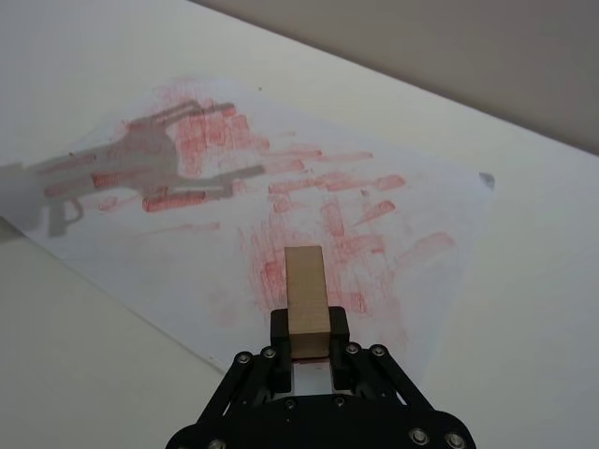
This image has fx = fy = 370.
(1) Where along the depth axis is the spot at [374, 156], counting from the camera? Reply in plain English.
Solution: Looks like 25.5 cm.
(2) Depth to the spot at [518, 325], please. Reply in plain English.
Solution: Looks like 19.5 cm.
(3) For the spot at [122, 346] and the spot at [531, 34], whose distance to the camera is larger? Reply in plain English.
Solution: The spot at [531, 34], it's more distant.
